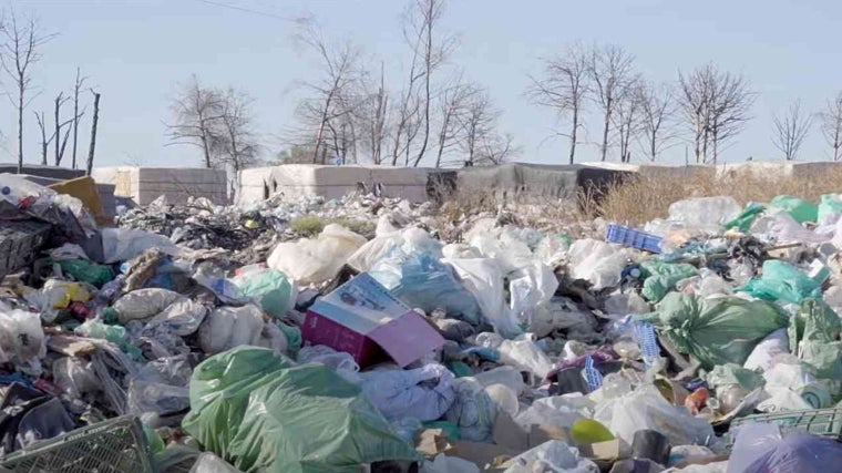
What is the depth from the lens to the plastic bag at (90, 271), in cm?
703.1
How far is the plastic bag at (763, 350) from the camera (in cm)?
678.1
